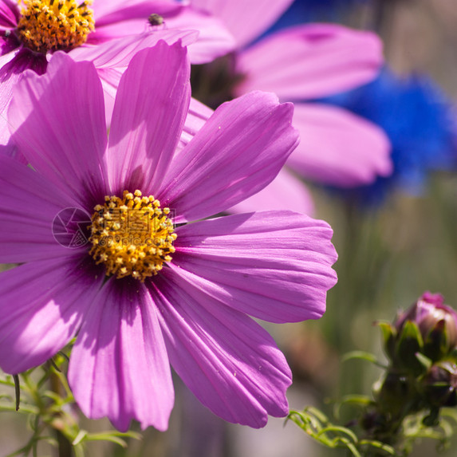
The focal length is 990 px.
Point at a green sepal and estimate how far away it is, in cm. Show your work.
Position in the image: (409, 348)
Edges: (409, 321), (410, 371)
Size in the image = √((410 - 409)² + (371 - 321)²) = 50 px
True size ≈ 1.0 cm
Depth = focal length × true size / size in the image = 990 × 1.0 / 50 = 19.8 cm
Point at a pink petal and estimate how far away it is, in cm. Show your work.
Position in the image: (259, 262)
Edges: (176, 250), (334, 275)
Size in the image = √((334 - 176)² + (275 - 250)²) = 160 px
True size ≈ 2.9 cm
Depth = focal length × true size / size in the image = 990 × 2.9 / 160 = 17.9 cm
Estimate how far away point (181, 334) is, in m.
0.178
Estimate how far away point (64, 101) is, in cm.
17.1
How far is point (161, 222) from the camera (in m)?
0.188
